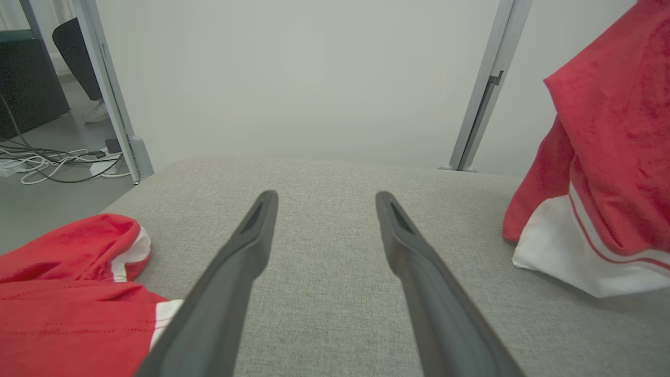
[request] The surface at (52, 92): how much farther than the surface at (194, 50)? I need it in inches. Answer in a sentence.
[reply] It's 34.9in farther away.
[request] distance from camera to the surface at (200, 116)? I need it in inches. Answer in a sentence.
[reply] It's about 29.3in away.
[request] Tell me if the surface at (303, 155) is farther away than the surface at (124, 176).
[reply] No.
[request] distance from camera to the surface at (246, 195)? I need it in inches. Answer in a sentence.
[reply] The depth is 13.5in.
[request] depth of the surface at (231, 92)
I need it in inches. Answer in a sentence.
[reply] It's roughly 27.5in from the lens.
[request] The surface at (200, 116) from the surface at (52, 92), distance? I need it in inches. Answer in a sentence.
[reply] It comes to 64.9in.
